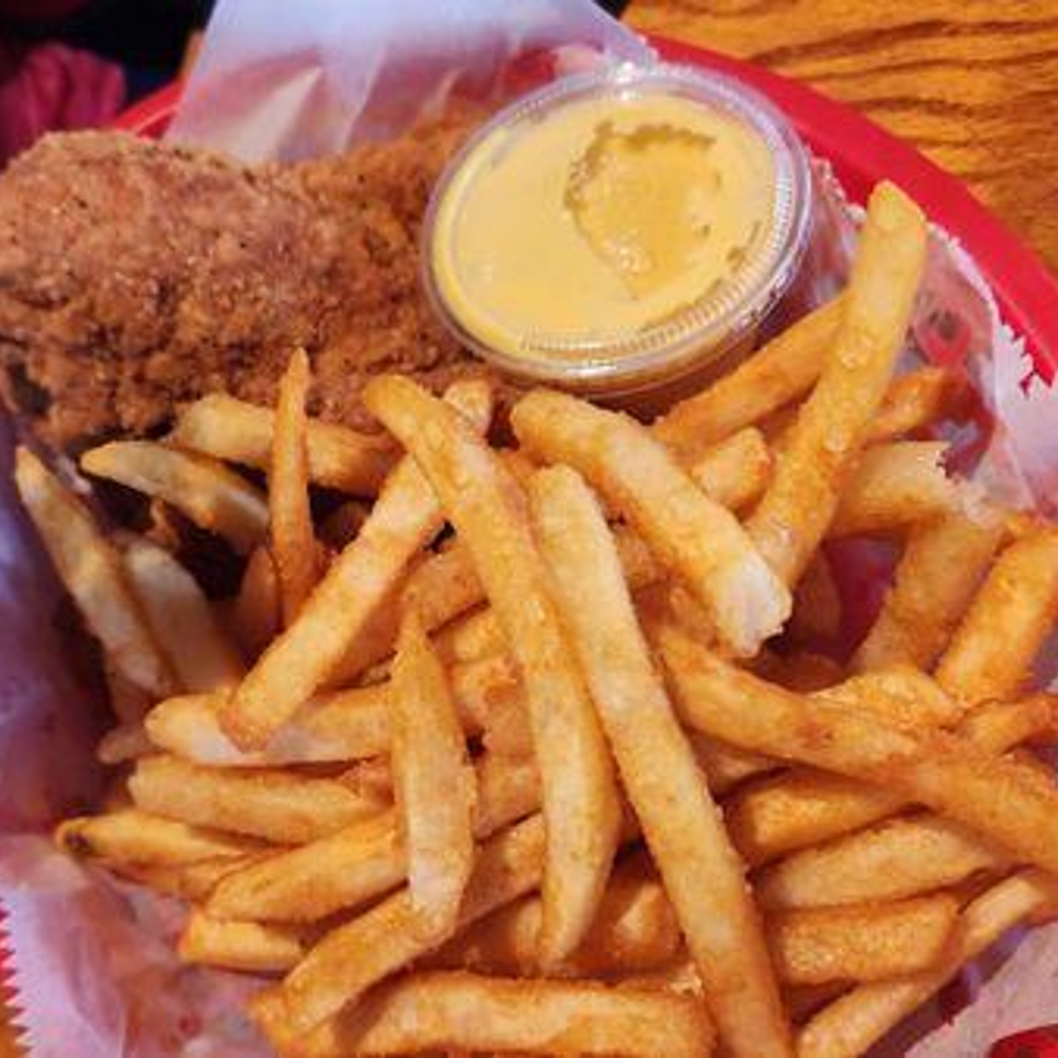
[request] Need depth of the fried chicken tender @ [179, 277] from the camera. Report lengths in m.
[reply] 0.443 meters
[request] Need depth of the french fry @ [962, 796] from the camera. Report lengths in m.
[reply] 0.356 meters
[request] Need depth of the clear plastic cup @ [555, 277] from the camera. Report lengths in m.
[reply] 0.460 meters
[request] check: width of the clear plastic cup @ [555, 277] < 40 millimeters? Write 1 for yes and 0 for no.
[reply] 0
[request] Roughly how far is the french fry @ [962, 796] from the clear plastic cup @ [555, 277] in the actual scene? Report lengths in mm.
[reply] 142 millimeters
